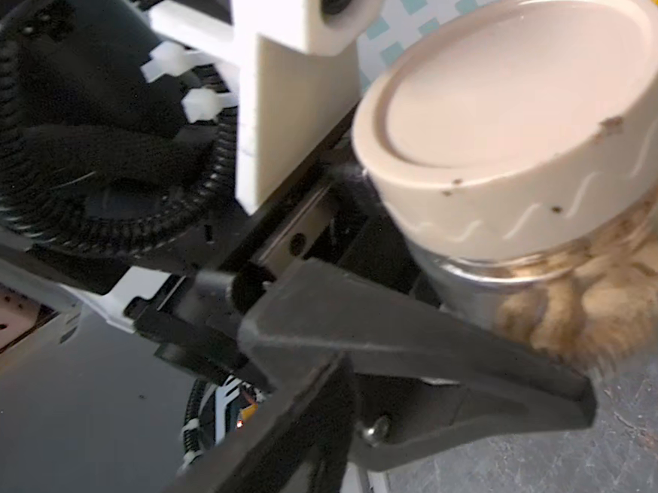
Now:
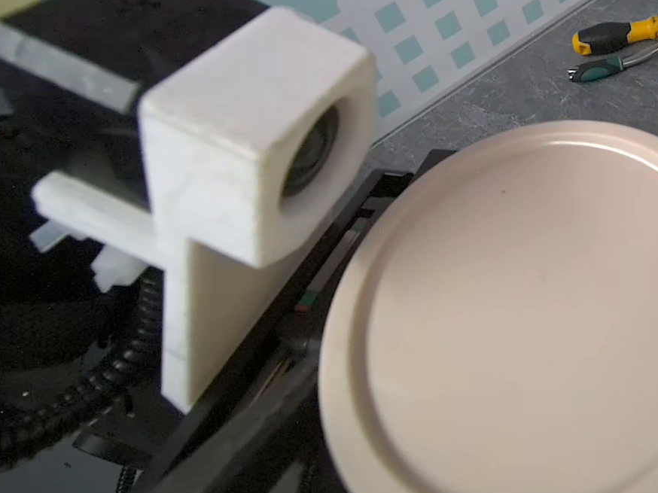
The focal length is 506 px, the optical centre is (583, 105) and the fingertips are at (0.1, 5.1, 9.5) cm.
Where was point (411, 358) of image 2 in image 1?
[419, 120]
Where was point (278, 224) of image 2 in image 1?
[320, 26]
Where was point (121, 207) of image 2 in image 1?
[210, 22]
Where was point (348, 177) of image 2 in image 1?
[368, 17]
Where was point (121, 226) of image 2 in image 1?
[209, 36]
